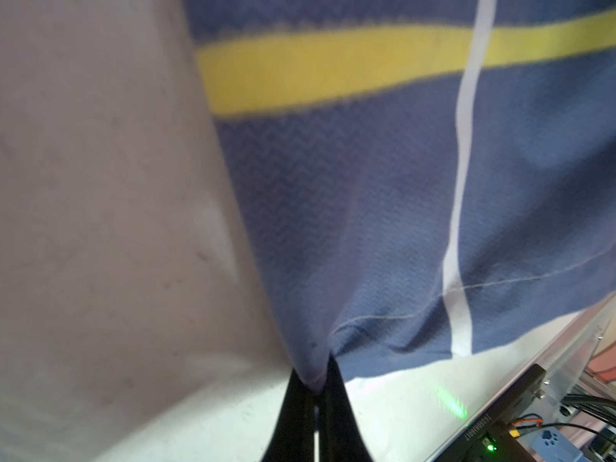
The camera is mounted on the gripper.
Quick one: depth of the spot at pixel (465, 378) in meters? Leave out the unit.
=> 0.186
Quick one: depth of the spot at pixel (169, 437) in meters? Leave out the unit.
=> 0.082
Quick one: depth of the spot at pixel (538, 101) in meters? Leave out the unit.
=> 0.069
